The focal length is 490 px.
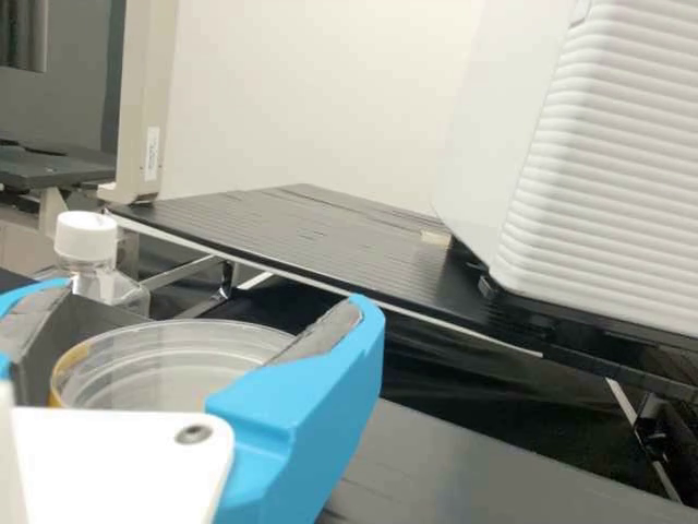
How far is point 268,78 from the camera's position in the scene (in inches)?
39.22

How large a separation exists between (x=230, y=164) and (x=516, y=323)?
82.2 centimetres

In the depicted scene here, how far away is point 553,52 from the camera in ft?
1.032

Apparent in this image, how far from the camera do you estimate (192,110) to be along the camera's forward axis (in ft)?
3.457

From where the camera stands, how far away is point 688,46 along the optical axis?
0.264 metres

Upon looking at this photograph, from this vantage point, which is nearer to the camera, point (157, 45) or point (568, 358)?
point (568, 358)

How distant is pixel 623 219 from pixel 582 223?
23mm

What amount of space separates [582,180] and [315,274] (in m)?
0.212

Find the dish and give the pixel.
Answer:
(164, 377)

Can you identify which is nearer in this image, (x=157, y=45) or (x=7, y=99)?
(x=157, y=45)

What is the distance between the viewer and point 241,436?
0.071 m

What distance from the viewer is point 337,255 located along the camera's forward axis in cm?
46.6

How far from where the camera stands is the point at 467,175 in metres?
0.498

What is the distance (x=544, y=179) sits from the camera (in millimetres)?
292

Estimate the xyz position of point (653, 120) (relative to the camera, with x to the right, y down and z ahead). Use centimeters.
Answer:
(17.1, -7.9, 27.7)

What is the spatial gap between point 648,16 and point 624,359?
0.764ft

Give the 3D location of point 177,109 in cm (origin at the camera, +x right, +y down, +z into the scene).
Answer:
(-36.8, -32.5, 106.2)
